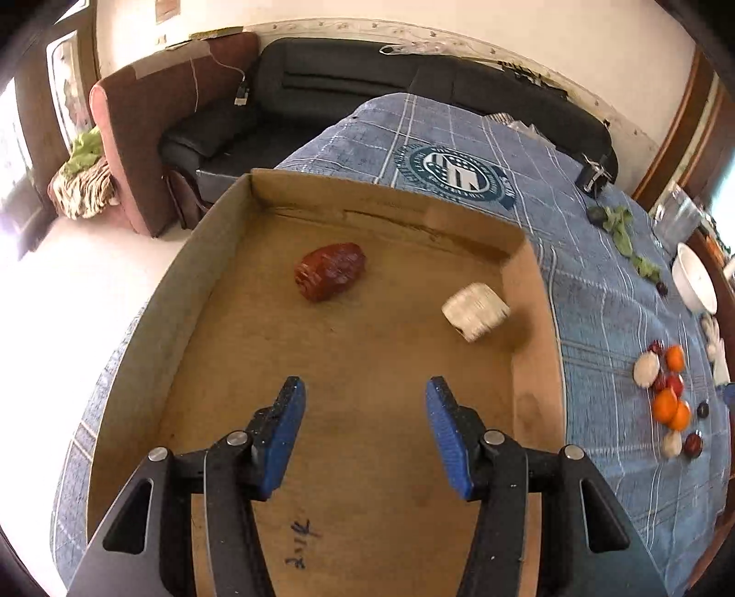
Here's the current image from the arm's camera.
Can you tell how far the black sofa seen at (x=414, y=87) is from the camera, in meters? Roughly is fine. roughly 0.92 m
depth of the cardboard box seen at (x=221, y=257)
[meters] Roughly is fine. roughly 0.16 m
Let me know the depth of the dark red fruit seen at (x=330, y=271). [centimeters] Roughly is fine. roughly 15 cm
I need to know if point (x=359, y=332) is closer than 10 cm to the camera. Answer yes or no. no
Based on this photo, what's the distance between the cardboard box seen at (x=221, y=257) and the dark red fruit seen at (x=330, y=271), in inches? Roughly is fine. roughly 3 in
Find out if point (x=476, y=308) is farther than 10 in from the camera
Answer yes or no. no
